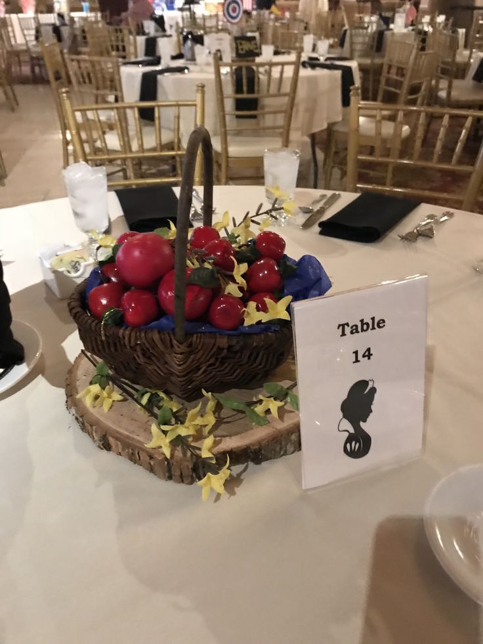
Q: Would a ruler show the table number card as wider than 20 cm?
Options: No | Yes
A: No
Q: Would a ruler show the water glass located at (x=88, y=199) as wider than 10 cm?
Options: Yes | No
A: No
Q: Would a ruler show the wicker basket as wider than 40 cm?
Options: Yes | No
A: No
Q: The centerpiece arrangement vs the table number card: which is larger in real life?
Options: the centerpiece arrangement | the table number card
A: the centerpiece arrangement
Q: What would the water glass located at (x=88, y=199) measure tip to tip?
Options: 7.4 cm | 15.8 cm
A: 15.8 cm
